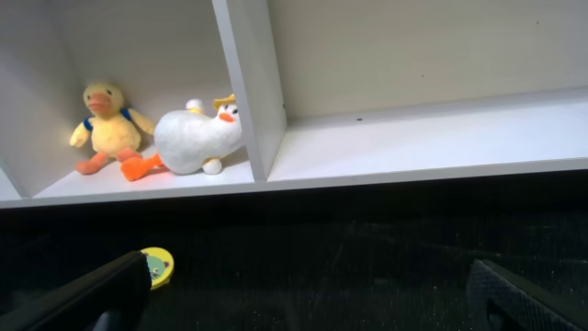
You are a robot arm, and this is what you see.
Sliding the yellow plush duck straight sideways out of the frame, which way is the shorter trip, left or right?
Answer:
left
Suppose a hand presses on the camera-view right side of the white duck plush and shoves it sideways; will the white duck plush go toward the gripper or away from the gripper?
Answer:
away from the gripper
